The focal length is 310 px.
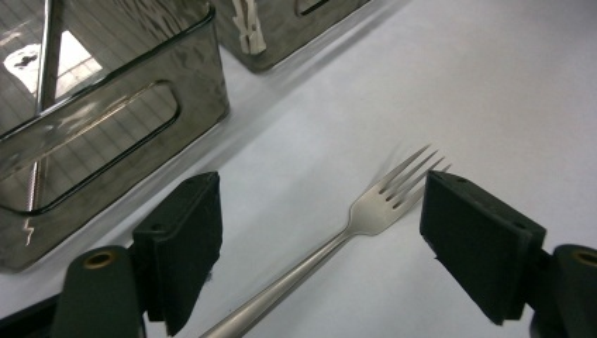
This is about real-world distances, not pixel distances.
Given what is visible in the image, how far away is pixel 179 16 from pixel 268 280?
0.150 meters

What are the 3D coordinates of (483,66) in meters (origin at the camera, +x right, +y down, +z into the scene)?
(0.144, -0.080, 0.237)

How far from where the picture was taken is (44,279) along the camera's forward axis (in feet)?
0.507

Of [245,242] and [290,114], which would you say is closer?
[245,242]

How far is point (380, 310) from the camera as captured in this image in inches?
6.26

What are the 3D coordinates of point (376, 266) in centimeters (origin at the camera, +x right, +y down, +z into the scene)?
(4.3, 5.4, 16.8)

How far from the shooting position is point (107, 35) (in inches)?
8.79

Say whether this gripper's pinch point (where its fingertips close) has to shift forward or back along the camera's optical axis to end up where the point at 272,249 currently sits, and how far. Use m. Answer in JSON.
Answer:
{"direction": "forward", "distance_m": 0.055}

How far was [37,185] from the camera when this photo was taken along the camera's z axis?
17.0 centimetres

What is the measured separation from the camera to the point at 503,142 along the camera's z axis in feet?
0.680

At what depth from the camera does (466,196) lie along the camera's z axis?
0.266ft

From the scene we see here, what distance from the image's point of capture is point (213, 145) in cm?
19.4

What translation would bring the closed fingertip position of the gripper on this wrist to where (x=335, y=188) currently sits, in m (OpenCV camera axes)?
(0.013, 0.004, 0.073)

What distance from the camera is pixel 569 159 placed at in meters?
0.205

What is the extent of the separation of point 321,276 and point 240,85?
138 millimetres

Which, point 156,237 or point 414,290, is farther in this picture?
point 414,290

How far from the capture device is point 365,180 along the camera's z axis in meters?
0.190

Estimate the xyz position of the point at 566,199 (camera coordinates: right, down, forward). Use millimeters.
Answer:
(170, 19, 192)

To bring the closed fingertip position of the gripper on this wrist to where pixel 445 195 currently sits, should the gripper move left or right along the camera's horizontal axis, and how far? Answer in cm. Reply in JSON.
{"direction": "right", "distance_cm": 3.3}

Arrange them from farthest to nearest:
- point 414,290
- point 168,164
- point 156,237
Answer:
point 168,164
point 414,290
point 156,237

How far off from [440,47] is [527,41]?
0.256 feet

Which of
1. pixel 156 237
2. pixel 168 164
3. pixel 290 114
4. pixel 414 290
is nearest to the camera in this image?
pixel 156 237

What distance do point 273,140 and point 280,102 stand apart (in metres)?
0.031

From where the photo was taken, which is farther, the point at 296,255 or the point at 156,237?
the point at 296,255

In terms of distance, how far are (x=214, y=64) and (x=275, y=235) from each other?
0.322 ft

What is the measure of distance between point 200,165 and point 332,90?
10.5 cm

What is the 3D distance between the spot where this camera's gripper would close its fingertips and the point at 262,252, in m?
0.073
